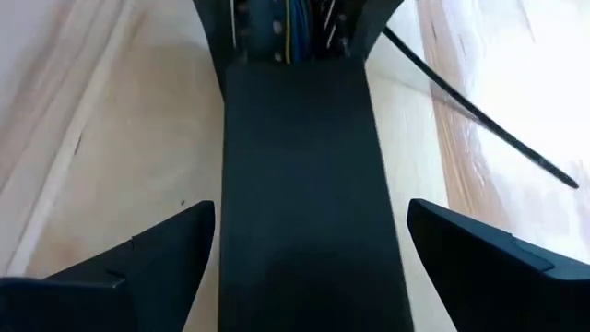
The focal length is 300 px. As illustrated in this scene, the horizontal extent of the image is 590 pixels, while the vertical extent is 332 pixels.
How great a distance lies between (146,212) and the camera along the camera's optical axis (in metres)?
0.128

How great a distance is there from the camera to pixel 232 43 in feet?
0.384

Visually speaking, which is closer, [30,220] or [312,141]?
[312,141]

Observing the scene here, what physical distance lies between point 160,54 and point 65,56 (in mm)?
46

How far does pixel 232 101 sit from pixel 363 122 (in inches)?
1.67

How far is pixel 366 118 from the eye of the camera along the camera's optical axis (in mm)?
96

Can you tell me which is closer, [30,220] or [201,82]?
[30,220]

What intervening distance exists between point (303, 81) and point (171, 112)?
8.1 cm

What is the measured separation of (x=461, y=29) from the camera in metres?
0.208

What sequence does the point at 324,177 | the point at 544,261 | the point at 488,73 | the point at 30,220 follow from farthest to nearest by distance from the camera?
the point at 488,73 > the point at 30,220 > the point at 324,177 > the point at 544,261

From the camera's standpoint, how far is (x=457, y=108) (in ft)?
0.585

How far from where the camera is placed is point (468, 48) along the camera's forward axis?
201mm

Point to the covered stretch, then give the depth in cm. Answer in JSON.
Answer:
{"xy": [304, 184], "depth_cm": 8.8}

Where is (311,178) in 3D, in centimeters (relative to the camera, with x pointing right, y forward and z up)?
(0.5, 8.9, -0.3)

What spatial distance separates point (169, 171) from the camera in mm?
137

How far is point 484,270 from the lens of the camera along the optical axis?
72 mm

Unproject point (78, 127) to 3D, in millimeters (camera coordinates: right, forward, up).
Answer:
(-101, 139, 18)

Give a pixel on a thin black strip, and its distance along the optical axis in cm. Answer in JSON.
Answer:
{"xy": [477, 112], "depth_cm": 17.8}

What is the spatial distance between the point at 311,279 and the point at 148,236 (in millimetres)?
43
